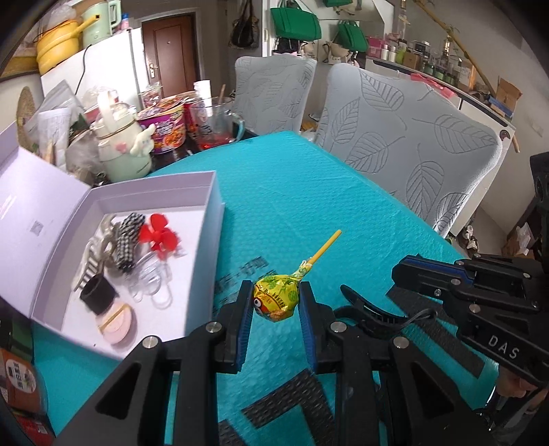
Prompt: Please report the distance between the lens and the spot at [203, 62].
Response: Approximately 2.48 m.

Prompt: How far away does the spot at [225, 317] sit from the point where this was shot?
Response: Close to 0.09 m.

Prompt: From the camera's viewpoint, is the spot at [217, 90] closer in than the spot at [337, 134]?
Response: no

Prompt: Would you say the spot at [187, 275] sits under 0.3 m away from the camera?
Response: yes

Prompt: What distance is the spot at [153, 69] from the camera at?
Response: Depth: 2.26 m.

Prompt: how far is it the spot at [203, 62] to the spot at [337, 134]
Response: The distance is about 3.52 m.

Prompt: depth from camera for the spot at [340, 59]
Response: Looks like 1.63 m.

